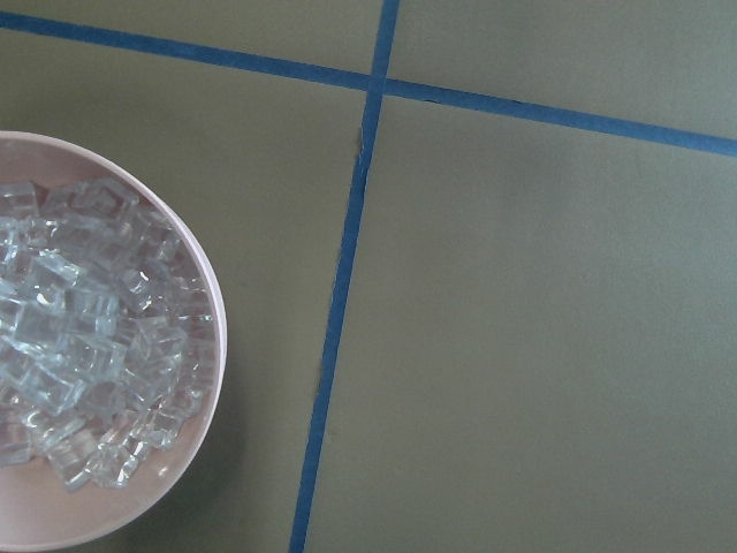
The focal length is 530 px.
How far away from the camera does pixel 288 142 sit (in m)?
0.339

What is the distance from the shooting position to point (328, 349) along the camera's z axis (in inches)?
13.73

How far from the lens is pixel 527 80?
0.337m

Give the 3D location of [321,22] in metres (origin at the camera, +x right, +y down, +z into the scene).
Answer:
(-0.030, -0.158, 0.334)

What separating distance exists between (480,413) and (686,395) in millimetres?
137

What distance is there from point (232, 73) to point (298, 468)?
0.260 m

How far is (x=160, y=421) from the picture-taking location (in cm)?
29.9

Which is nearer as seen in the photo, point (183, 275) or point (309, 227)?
point (183, 275)

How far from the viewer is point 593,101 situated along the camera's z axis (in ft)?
1.111

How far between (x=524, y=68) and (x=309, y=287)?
19.5 centimetres

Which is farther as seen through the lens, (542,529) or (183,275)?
(542,529)

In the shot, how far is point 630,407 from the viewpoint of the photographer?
0.353m

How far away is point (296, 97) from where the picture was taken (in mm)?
337

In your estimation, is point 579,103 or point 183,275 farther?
point 579,103

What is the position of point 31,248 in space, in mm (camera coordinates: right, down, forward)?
(-184, -14, 289)

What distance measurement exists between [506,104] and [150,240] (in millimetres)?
229

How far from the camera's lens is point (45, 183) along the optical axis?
0.947ft

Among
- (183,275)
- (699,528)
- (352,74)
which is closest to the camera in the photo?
(183,275)

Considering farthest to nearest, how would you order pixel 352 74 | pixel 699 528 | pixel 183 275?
1. pixel 699 528
2. pixel 352 74
3. pixel 183 275

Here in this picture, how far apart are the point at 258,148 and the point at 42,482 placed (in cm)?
23.0

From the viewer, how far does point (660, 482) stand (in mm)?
356

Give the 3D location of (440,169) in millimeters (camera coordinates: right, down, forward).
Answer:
(45, -67, 341)

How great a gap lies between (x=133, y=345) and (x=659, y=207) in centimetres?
33.2
